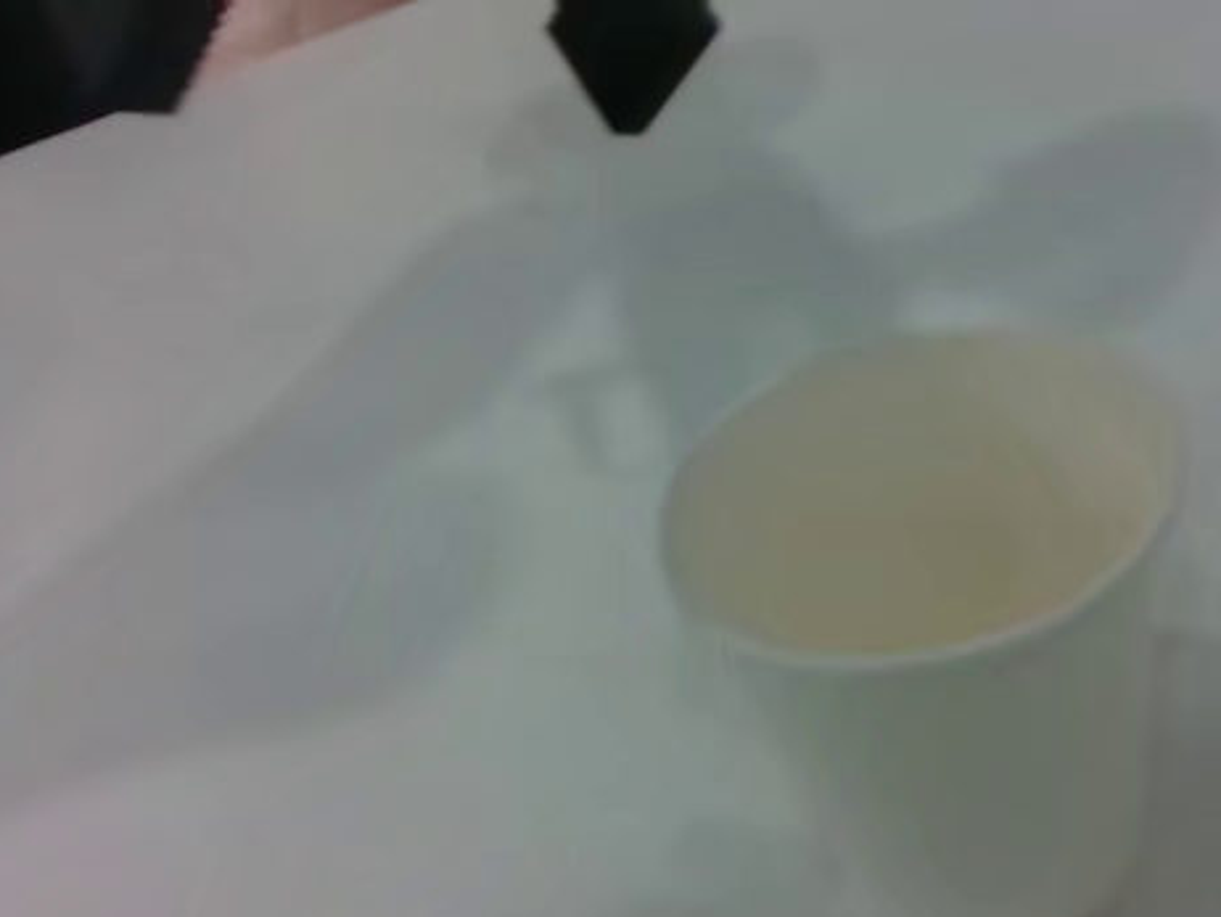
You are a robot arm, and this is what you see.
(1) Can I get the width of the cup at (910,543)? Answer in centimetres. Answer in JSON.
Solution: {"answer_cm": 6.7}
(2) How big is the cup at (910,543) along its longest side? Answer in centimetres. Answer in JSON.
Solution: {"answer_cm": 9.9}
